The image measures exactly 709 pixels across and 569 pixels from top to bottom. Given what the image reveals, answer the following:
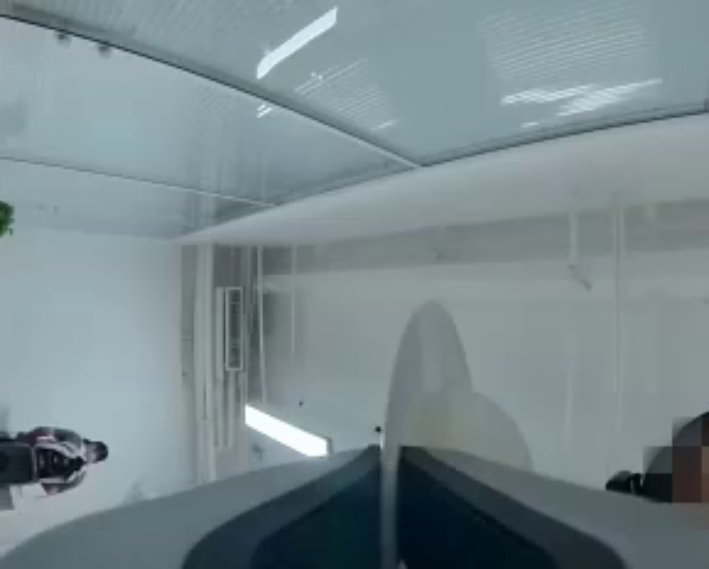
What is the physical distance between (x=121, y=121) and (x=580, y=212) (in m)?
2.429

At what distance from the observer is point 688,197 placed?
1529 mm

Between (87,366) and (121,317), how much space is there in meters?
0.634

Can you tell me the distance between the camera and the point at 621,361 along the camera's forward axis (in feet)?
6.095

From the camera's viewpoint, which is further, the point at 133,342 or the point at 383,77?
the point at 133,342

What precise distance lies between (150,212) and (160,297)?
1814mm

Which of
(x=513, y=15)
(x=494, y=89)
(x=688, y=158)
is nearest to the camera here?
(x=513, y=15)

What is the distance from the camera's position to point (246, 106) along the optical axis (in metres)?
1.084

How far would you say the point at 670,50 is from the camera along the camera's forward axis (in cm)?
58.9

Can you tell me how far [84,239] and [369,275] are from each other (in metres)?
2.961

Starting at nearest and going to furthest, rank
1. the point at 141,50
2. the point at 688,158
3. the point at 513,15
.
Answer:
the point at 513,15 → the point at 141,50 → the point at 688,158

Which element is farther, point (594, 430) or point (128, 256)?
point (128, 256)

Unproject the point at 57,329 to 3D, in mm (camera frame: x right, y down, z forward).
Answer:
(-3024, 472, 3281)

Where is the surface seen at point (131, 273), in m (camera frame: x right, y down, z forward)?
(-2.463, -0.109, 3.819)

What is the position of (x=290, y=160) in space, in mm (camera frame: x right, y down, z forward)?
(-289, -546, 1584)

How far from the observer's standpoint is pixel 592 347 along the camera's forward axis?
1.984 m

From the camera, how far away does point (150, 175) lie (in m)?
1.719

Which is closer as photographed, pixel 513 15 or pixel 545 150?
pixel 513 15

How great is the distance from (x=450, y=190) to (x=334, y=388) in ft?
7.695

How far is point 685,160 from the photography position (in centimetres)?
108.7

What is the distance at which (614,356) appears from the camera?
1880mm

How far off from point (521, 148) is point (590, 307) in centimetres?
131.7

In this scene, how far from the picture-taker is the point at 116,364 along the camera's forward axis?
3.708 m
